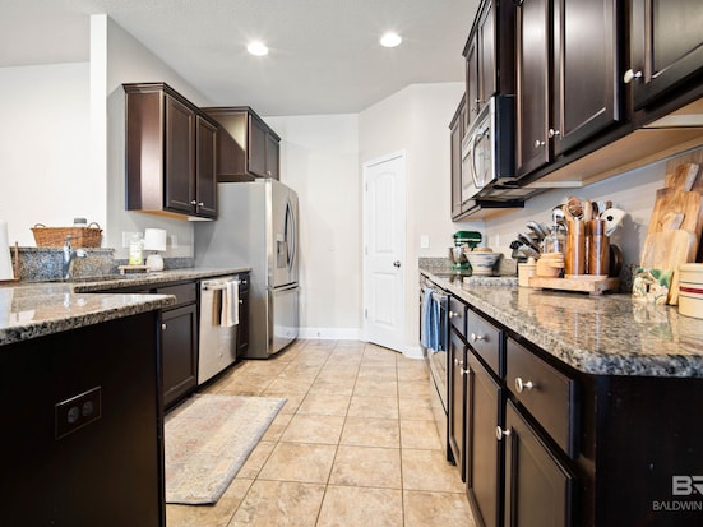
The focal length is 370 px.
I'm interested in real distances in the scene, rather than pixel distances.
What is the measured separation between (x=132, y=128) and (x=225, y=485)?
2605mm

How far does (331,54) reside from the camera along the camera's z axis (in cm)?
319

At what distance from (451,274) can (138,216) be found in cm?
253

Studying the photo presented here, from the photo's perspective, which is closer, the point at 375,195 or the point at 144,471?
the point at 144,471

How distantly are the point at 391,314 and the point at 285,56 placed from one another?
8.91ft

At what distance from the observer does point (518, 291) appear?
1462 mm

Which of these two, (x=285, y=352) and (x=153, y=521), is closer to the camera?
(x=153, y=521)

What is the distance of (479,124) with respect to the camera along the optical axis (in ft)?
6.62

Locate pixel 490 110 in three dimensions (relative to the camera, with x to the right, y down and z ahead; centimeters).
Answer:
(69, -76, 181)

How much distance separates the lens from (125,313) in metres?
0.96

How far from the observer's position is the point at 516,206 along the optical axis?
2578 mm

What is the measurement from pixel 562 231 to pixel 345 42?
8.08 ft

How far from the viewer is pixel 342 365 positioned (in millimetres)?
3469

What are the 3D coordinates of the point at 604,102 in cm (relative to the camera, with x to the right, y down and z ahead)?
(72, -46, 104)

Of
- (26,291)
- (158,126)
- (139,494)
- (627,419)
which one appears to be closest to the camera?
(627,419)

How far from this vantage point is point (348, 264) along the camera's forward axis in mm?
4547

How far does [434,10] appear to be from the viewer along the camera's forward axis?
2630 millimetres

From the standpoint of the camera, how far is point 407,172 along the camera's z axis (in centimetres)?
383

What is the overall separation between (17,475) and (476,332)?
1208mm

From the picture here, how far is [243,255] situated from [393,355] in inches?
72.6

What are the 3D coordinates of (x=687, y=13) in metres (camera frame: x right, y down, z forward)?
(0.70, -0.52, 0.75)

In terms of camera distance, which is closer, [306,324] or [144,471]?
[144,471]

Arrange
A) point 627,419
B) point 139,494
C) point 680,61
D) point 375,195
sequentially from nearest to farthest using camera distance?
point 627,419
point 680,61
point 139,494
point 375,195
